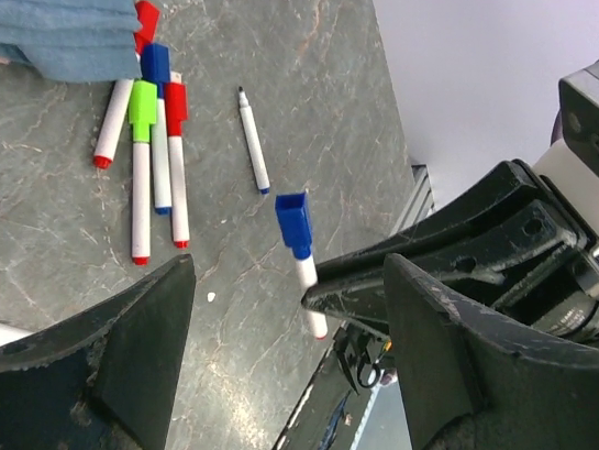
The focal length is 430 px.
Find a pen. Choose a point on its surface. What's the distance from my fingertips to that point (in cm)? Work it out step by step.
Where the fingertips would meet: at (286, 260), depth ≈ 14.9 cm
Pen: at (246, 112), depth ≈ 33.7 cm
Forward = object depth - fingertip depth = 33.7 - 14.9 = 18.8 cm
Right of the fingertips ≈ -3.4 cm
Down from the fingertips ≈ -9.2 cm
Straight-line distance = √(forward² + right² + down²) = √(18.8² + (-3.4)² + (-9.2)²) = 21.2 cm
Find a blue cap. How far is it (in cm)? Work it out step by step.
Pixel: (290, 206)
Edge pixels: (280, 228), (310, 224)
Apparent span = √((310 - 280)² + (228 - 224)²) = 30 px
Actual span ≈ 1.3 cm
Depth = focal length · actual span / apparent span = 430 · 1.3 / 30 = 18.6 cm
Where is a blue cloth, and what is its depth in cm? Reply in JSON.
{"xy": [48, 7], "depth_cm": 18.0}
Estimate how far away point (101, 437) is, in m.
0.075
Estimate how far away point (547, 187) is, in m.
0.209
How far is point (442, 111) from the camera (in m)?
0.673
